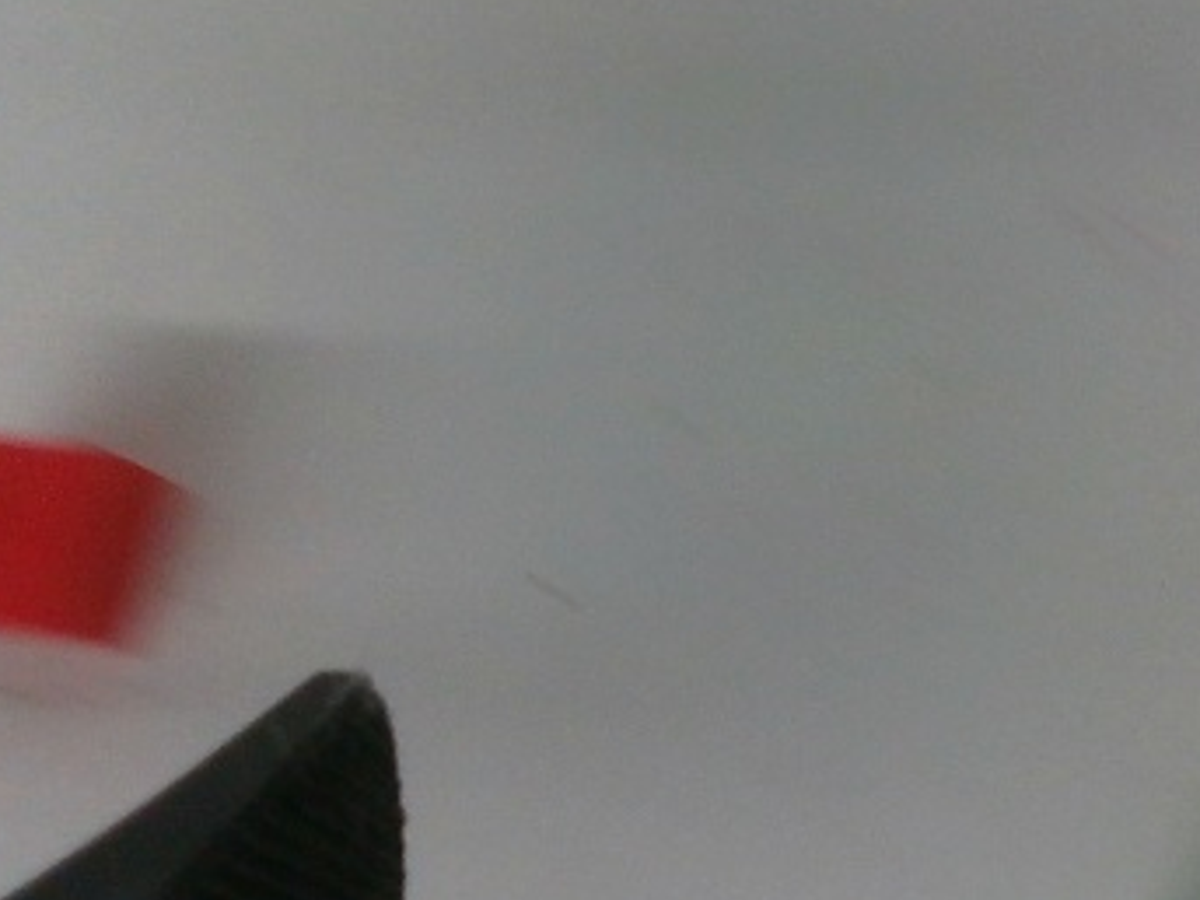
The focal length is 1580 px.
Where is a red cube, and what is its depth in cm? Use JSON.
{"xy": [26, 555], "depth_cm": 41.1}
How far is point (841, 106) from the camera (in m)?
0.486
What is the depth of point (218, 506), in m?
0.458
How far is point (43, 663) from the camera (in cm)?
44.7
